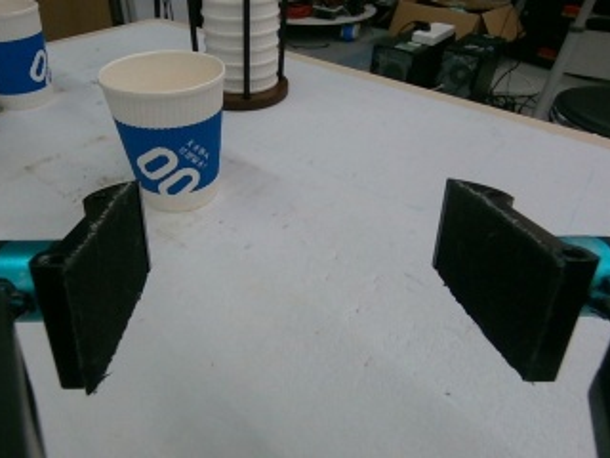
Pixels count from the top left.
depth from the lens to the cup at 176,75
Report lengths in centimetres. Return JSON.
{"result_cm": 28.8}

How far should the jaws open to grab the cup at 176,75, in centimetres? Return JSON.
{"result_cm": 6.3}

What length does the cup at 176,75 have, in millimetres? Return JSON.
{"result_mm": 108}

